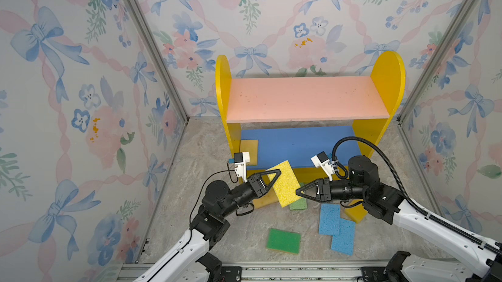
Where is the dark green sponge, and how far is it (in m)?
(285, 241), 0.821 m
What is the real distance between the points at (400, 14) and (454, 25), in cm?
20.6
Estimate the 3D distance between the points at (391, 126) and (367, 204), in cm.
77.5
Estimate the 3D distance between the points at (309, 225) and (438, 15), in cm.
93.9
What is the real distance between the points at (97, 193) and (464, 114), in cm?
126.0
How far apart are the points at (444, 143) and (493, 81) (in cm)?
30.0
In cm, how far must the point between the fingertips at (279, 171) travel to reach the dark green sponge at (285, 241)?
30.1
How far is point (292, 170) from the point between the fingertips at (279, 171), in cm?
4.1
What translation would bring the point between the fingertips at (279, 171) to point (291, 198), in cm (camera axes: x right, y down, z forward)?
3.6, 7.5, -3.0
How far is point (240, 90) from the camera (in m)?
0.757
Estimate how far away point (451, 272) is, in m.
0.519
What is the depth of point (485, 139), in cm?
77.0
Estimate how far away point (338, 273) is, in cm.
77.5
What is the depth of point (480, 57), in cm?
79.9
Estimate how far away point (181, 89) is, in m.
1.121
